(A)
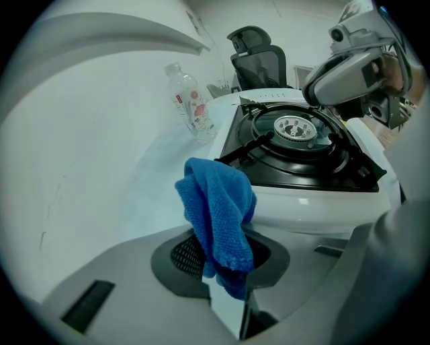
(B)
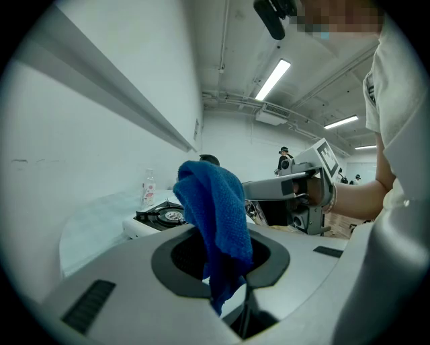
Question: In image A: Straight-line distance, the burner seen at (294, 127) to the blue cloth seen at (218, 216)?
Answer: Around 17.6 cm, point to point.

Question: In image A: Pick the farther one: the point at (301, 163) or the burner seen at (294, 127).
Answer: The burner seen at (294, 127) is deeper.

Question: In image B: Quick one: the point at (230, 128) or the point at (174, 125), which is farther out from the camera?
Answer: I'd go with the point at (230, 128).

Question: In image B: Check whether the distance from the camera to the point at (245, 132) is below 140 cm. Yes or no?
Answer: no

